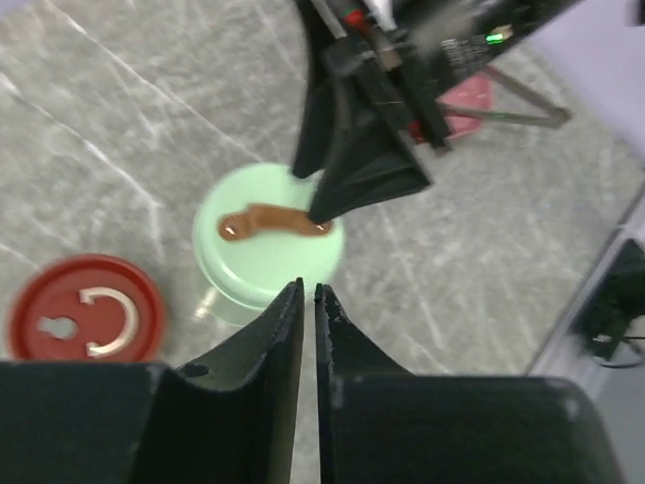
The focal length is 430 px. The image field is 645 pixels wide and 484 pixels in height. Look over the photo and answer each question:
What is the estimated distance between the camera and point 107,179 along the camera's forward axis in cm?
44.5

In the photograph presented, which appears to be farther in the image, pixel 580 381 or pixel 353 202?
pixel 580 381

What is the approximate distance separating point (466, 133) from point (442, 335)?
0.274 m

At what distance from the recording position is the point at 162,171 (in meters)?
0.464

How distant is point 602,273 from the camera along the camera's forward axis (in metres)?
0.610

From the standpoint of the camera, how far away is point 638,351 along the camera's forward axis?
0.592 m

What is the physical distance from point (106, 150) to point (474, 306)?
1.507ft

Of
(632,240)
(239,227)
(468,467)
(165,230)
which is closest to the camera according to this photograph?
(468,467)

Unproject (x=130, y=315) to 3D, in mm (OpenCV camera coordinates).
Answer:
(-159, 61, 359)

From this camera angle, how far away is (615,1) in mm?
633

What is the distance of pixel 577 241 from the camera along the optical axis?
620 mm

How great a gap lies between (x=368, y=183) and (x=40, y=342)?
0.284 m

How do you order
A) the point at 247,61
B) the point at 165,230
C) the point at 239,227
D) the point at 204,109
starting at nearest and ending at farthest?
the point at 239,227 < the point at 165,230 < the point at 204,109 < the point at 247,61

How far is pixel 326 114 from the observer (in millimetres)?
270

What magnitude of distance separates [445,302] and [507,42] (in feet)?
1.191

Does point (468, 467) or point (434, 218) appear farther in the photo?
point (434, 218)

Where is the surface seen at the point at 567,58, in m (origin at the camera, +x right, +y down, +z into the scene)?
(0.419, -0.315, 0.728)

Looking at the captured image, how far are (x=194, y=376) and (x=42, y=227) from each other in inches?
16.69

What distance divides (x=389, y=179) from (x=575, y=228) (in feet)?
1.635

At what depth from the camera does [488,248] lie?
567mm

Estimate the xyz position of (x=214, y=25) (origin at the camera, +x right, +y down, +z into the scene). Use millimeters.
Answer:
(-134, -268, 535)

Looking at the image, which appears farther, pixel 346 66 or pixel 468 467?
pixel 346 66

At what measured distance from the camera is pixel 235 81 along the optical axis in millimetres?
521
